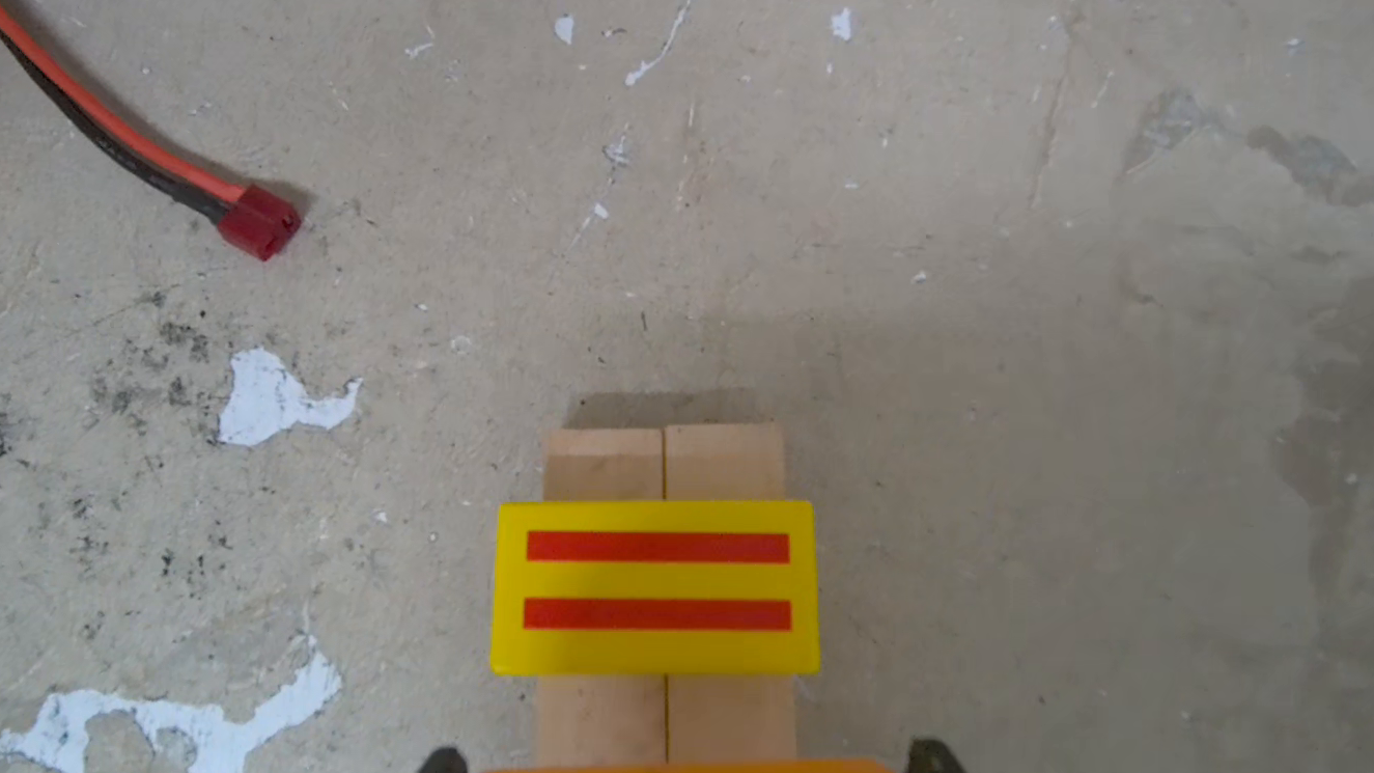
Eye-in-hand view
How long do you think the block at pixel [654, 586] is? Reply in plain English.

The object referred to as the block at pixel [654, 586] is roughly 5.7 centimeters long.

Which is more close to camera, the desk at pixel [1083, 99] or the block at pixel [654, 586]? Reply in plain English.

In this photo, of the desk at pixel [1083, 99] and the block at pixel [654, 586], the one closer to the camera is the block.

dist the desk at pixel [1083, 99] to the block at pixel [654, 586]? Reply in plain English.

As the crow flies, the desk at pixel [1083, 99] to the block at pixel [654, 586] is 15.9 centimeters.

